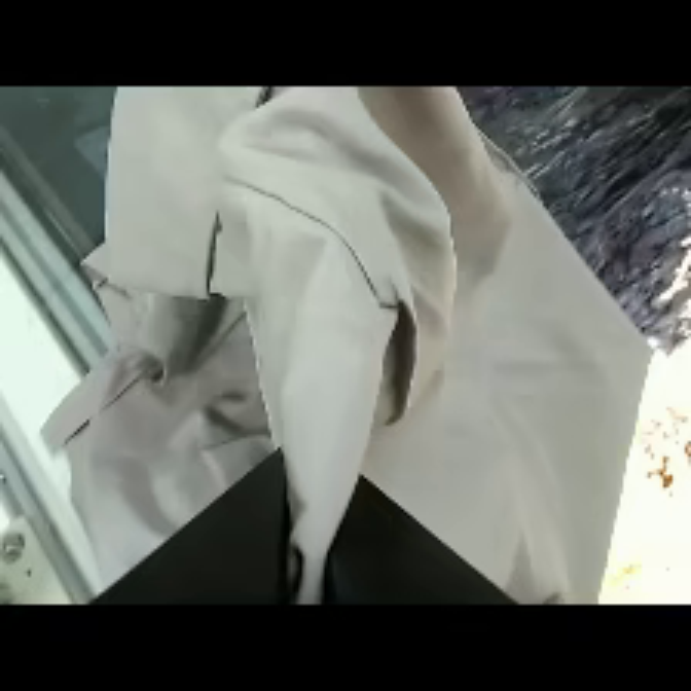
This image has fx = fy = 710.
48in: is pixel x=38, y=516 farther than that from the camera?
No.
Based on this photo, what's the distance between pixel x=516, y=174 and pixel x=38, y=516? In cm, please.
That's roughly 40.9cm.
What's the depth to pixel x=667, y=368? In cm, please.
Approximately 37.9cm.
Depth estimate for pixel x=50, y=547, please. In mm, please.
About 506mm.
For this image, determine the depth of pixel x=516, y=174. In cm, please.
Roughly 45.0cm.
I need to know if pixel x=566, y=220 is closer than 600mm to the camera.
Yes.
